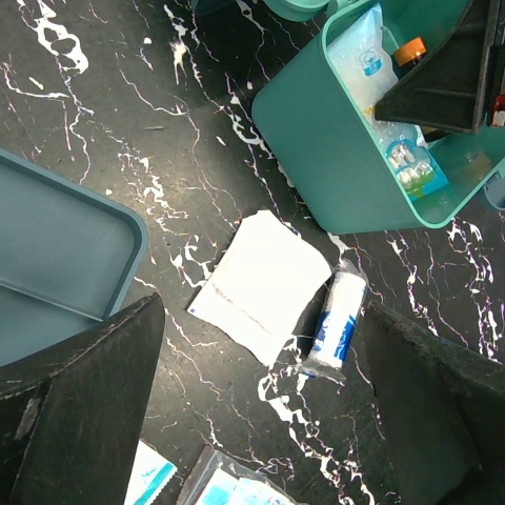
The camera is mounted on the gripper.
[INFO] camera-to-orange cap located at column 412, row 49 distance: 40 cm
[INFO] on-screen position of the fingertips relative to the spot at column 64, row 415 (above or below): above
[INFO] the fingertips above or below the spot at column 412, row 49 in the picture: below
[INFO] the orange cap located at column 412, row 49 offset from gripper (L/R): 14 cm right
